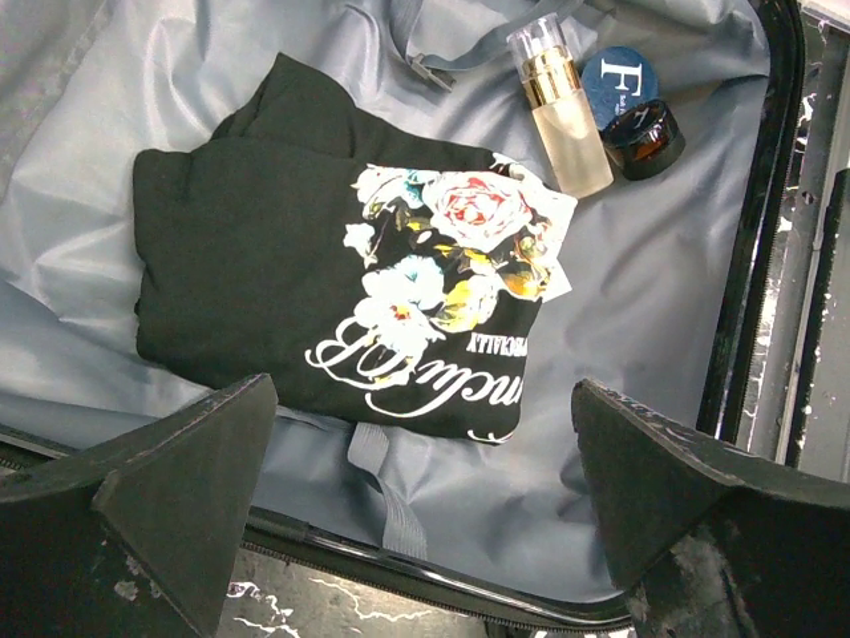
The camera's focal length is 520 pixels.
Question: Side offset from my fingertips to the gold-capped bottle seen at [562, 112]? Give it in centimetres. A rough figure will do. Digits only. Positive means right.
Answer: 9

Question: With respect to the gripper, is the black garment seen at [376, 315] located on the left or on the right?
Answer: left

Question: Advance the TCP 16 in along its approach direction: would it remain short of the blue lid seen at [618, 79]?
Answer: No

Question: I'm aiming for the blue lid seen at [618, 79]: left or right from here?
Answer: right

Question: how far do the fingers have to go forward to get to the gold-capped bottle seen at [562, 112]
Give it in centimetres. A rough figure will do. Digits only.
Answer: 25

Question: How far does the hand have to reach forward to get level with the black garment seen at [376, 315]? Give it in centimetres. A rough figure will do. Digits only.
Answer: 12

